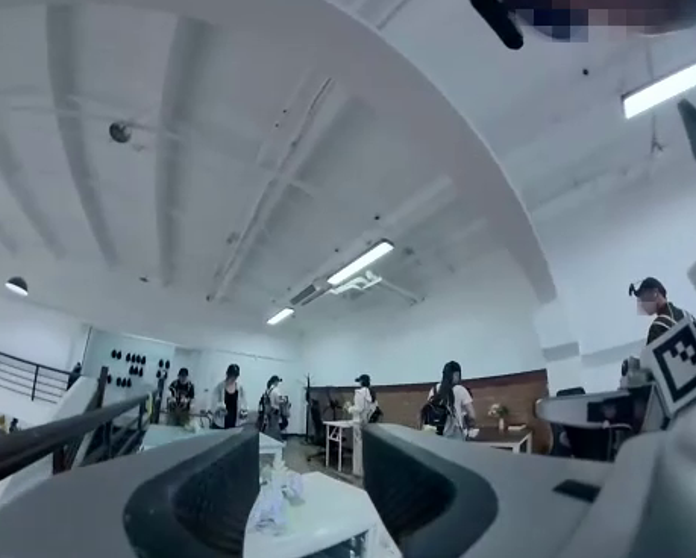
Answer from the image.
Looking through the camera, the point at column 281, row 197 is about 292cm away.
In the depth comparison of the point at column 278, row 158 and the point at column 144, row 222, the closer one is the point at column 278, row 158.
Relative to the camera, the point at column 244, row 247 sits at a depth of 357cm.
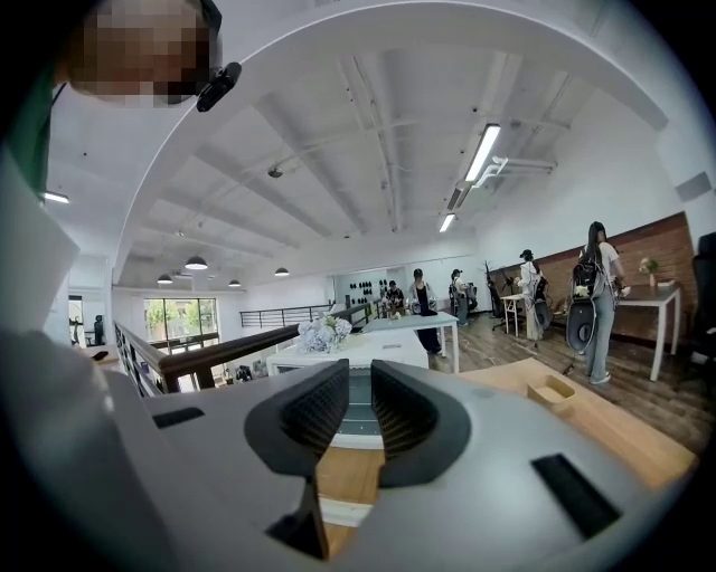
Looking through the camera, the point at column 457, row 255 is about 531cm away.
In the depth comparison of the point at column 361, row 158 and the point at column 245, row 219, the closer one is the point at column 361, row 158.
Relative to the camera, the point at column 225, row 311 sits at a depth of 625cm.
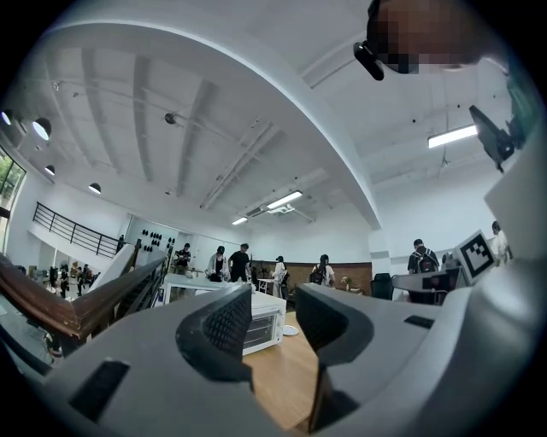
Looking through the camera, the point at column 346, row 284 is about 299cm away.
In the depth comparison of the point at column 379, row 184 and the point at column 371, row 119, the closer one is the point at column 371, row 119.
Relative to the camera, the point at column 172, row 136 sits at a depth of 240cm.
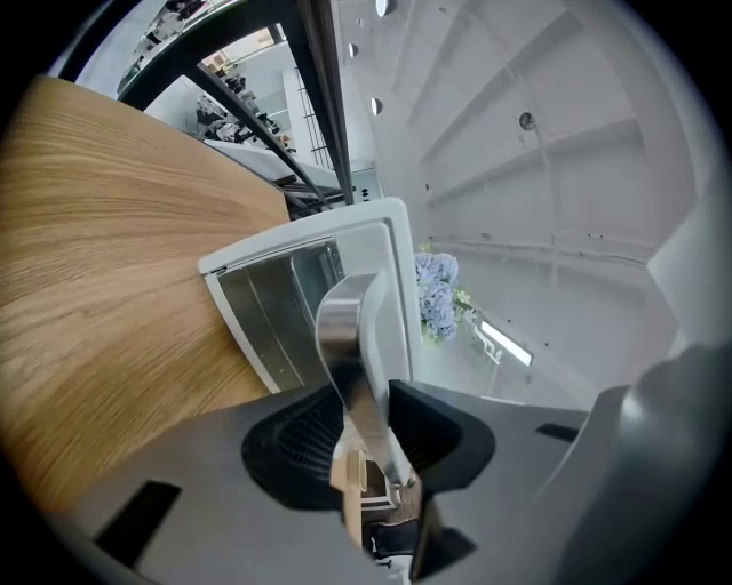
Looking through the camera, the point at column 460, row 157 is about 312cm away.
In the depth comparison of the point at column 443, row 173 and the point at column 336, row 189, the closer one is the point at column 443, row 173.
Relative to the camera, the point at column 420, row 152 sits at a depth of 465cm.
